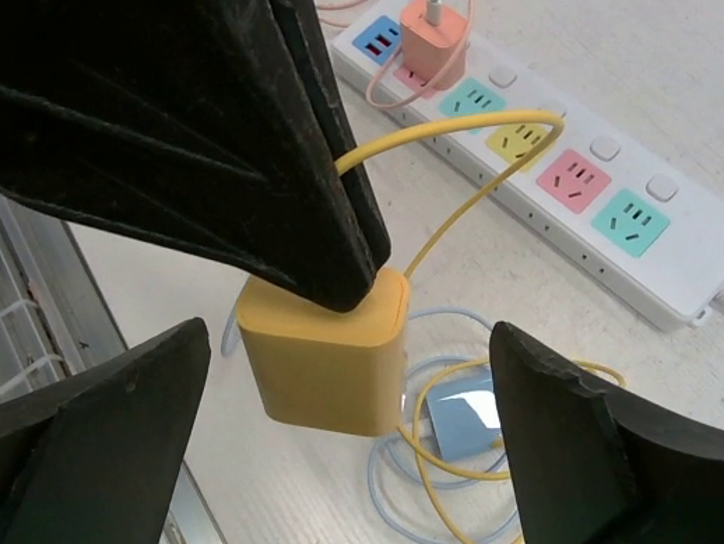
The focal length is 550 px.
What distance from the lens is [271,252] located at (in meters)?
0.118

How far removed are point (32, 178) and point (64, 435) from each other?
0.052 metres

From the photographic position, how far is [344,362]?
0.130 meters

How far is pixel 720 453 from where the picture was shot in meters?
0.062

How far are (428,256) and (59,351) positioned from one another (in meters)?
0.264

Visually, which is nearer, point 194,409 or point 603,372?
point 194,409

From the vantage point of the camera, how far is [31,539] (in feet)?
0.240

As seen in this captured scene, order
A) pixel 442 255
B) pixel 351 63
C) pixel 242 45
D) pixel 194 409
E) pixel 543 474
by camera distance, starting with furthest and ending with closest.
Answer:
pixel 351 63
pixel 442 255
pixel 194 409
pixel 543 474
pixel 242 45

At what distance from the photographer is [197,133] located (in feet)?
0.327

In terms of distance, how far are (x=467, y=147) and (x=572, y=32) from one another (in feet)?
0.479

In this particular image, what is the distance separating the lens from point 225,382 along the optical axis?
13.89 inches

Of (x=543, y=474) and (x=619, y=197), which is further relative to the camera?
(x=619, y=197)

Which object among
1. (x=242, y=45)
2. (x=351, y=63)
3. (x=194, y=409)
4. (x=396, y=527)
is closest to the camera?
(x=242, y=45)

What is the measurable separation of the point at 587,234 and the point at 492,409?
118mm

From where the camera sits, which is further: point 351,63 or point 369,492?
point 351,63

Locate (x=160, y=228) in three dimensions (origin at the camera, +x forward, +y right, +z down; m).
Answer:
(0.114, -0.042, -0.009)

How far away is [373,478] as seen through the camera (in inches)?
12.54

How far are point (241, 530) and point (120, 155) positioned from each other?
276 mm

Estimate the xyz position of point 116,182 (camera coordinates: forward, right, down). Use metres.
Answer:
(0.112, -0.050, -0.018)

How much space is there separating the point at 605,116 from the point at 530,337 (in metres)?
0.308

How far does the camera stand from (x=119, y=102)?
3.79 inches

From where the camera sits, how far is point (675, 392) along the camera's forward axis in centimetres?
31.4

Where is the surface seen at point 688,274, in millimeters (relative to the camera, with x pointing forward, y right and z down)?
(305, 185, 2)
